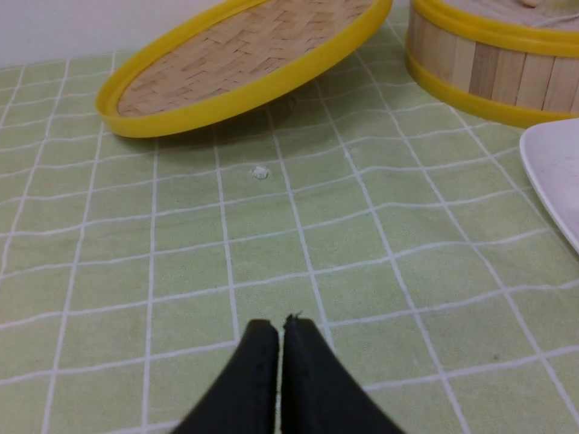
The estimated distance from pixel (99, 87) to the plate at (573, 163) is 414 millimetres.
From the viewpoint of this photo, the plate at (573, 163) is 361 millimetres away.
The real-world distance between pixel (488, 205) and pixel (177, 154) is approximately 231 millimetres.
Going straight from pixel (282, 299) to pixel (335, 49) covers 173 millimetres.
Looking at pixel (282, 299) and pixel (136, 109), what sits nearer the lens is pixel (282, 299).
